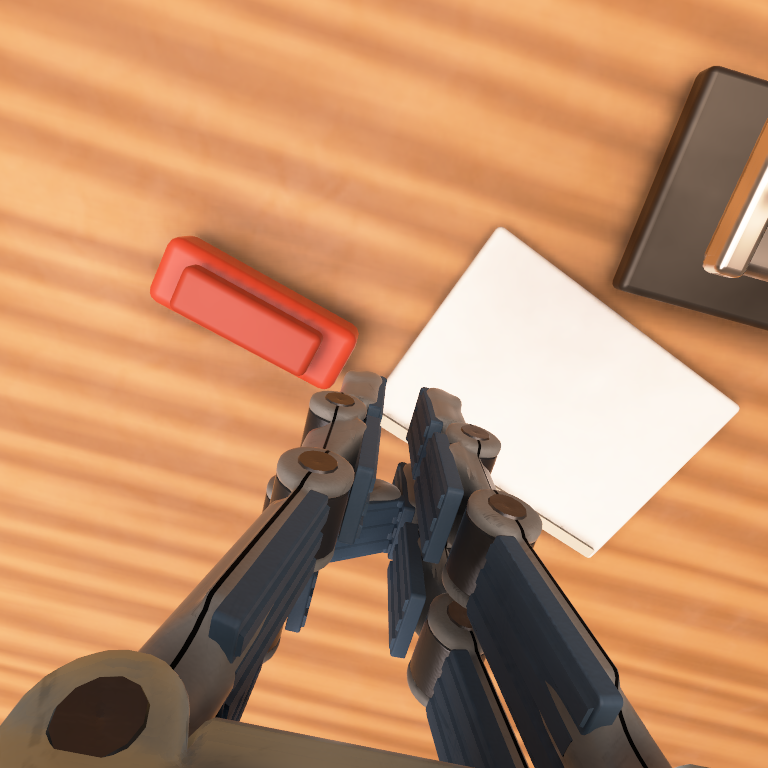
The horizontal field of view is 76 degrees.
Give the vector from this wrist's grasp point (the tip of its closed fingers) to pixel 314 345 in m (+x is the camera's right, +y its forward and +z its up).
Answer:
(-0.042, 0.147, 0.050)

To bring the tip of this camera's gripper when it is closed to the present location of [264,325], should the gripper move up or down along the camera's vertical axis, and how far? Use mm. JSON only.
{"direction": "up", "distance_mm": 62}

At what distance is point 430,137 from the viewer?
30.1 centimetres

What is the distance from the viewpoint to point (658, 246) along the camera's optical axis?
11.87 inches

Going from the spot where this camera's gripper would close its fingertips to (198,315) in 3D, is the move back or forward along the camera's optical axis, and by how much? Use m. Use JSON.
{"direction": "forward", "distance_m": 0.142}

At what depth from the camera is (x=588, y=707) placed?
0.06 meters

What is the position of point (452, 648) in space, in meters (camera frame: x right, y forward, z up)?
(0.014, 0.099, -0.054)

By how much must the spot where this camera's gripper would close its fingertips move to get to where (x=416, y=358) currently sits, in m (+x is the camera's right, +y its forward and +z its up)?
(0.022, 0.192, 0.045)

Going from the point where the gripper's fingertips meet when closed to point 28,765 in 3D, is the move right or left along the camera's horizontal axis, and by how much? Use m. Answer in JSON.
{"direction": "left", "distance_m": 0.027}

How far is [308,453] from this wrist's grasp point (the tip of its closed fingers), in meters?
0.06

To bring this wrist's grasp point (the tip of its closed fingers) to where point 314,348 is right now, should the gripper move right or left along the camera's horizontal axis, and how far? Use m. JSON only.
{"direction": "left", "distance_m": 0.042}

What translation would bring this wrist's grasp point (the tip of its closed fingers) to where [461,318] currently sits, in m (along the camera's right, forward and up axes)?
(0.052, 0.182, 0.071)

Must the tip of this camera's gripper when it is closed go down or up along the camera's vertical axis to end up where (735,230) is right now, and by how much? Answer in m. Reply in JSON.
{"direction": "up", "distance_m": 0.077}

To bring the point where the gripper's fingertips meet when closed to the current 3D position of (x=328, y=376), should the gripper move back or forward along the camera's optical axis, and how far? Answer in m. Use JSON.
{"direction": "forward", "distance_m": 0.170}

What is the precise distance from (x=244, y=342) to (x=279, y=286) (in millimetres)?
47

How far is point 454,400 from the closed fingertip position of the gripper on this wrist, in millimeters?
31

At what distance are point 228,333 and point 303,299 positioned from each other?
55 millimetres

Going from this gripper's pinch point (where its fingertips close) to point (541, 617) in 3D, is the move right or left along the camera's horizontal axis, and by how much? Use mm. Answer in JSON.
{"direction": "right", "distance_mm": 23}

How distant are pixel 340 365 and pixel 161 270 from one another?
123 mm

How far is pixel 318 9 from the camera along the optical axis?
0.920 ft
